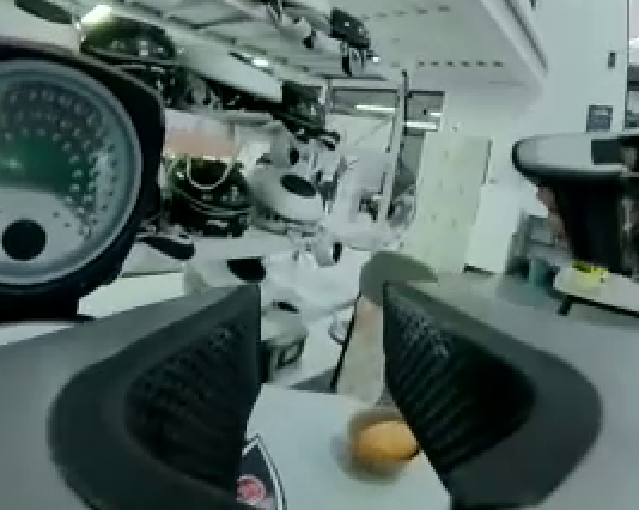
Q: Compare the depth of pixel (628,49) and pixel (362,68); which is closer to the camera?
A: Pixel (362,68)
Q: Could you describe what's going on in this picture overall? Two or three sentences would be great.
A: Two dark, textured gripper fingers reach over a pale surface, where a rounded orange-yellow item sits near the right finger. Behind them is a cluttered indoor space with shelves full of white and black equipment. Rounded devices also show at the left and right edges of the view.
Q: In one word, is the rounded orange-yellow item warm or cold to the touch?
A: Unknown
Q: How far does the point at (29,168) lie from the point of view of this shot (meters)?
A: 0.31 m
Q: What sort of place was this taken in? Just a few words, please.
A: A cluttered indoor workshop or lab
